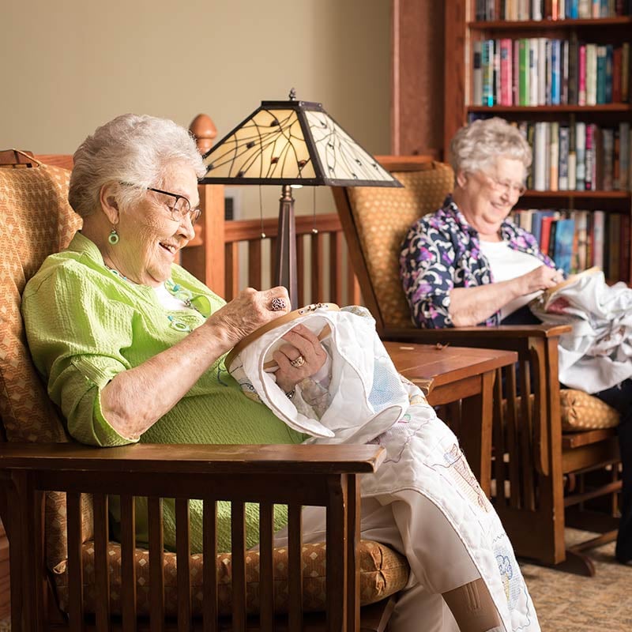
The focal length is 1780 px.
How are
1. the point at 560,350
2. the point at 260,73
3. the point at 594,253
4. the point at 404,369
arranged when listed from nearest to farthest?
the point at 404,369 → the point at 560,350 → the point at 594,253 → the point at 260,73

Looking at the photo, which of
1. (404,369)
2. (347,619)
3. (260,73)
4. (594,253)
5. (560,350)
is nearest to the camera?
(347,619)

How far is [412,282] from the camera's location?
5.10 meters

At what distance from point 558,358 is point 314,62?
13.0 feet

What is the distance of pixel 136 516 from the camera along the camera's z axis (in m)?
2.96

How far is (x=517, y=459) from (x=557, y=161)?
2.60 meters

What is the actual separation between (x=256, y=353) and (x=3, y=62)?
5.37 meters

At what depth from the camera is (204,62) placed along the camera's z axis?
8.33 m

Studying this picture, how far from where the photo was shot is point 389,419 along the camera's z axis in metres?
2.96

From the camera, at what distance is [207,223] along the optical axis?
5067 millimetres

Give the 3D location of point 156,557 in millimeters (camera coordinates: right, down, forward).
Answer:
(-240, 363, 2679)

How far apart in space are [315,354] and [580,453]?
213 cm

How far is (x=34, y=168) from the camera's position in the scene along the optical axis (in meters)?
3.27

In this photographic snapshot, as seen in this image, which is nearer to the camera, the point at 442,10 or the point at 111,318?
the point at 111,318

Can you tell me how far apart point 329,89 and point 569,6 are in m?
1.84

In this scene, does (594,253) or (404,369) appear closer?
(404,369)

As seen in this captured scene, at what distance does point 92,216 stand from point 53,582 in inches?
26.2

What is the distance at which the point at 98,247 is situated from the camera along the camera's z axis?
10.3 ft

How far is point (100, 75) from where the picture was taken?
808cm

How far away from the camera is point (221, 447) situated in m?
2.65

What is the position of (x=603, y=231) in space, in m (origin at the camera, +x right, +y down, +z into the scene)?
(1.16, -0.34, 7.20)

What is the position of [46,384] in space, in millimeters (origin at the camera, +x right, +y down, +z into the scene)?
(-442, 112, 2920)
